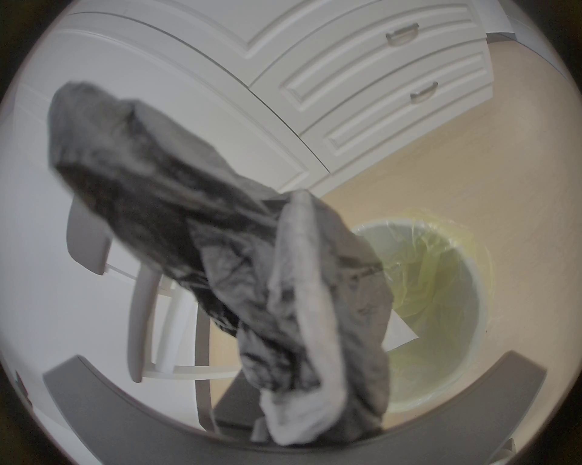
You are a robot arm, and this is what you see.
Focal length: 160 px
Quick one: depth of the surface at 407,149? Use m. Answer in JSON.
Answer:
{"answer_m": 0.427}
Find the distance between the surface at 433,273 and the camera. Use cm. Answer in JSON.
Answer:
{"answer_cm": 16.8}
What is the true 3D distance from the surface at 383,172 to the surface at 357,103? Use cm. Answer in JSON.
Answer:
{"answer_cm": 24.2}
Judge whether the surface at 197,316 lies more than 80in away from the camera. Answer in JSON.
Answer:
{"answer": false}
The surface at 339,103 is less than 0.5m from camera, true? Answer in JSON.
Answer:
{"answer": true}
